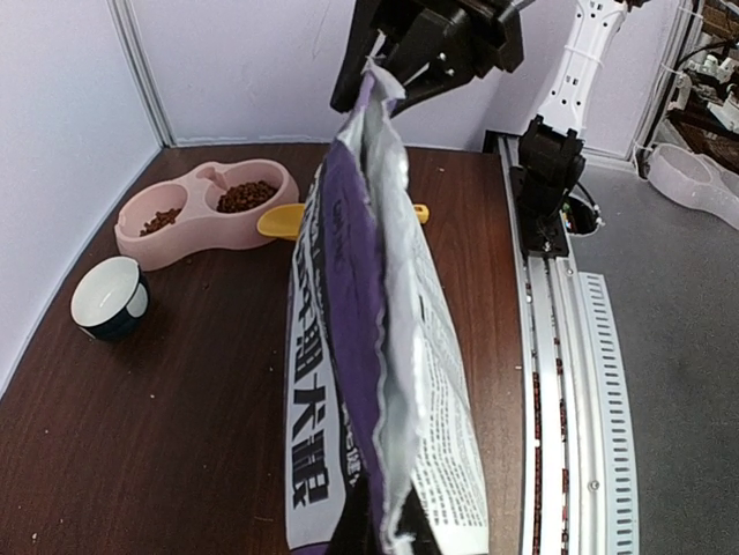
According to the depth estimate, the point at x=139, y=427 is 366 mm from the camera.
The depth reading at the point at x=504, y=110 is 650 mm.
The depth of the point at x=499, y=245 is 516 mm.
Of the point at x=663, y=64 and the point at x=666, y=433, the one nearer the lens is the point at x=666, y=433.
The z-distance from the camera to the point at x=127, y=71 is 596 mm.
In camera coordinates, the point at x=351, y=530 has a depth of 66 mm.
